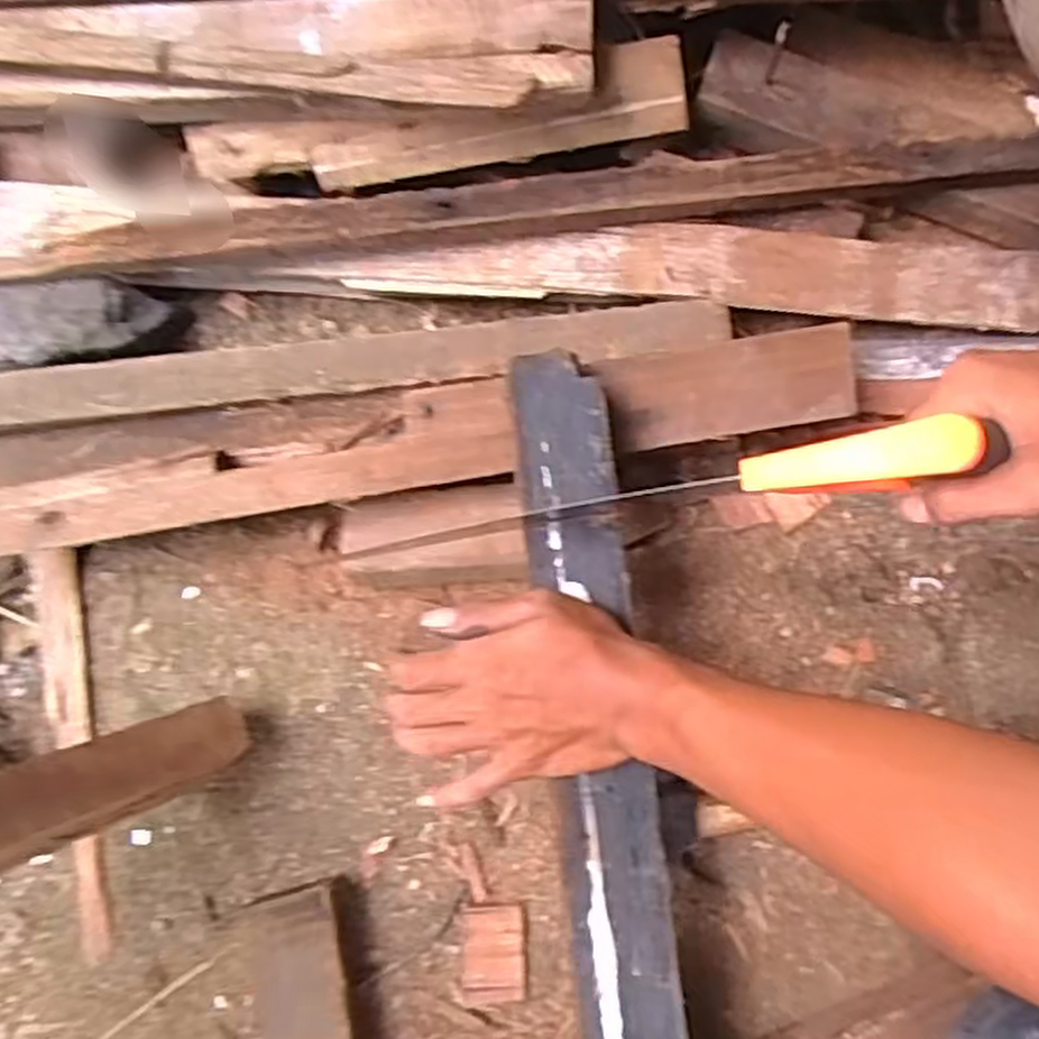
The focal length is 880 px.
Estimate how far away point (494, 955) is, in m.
0.552
